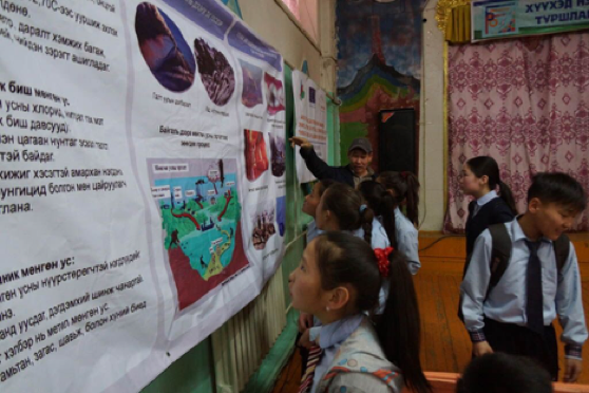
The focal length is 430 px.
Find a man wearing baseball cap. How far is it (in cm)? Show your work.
Position in the image: (344, 172)
Edge pixels: (291, 145), (373, 170)
Apparent span = √((373 - 291)² + (170 - 145)²) = 86 px
Physical span ≈ 62.1 cm
Distance = focal length · physical span / apparent span = 430 · 62.1 / 86 = 310.5 cm
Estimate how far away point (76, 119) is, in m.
1.048
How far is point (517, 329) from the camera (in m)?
1.689
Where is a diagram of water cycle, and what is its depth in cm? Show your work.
Position in the image: (198, 222)
Edge pixels: (191, 158), (206, 293)
Apparent span = √((206 - 191)² + (293 - 158)²) = 136 px
Physical span ≈ 47.2 cm
Distance = focal length · physical span / apparent span = 430 · 47.2 / 136 = 149.2 cm
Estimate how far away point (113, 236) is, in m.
1.137
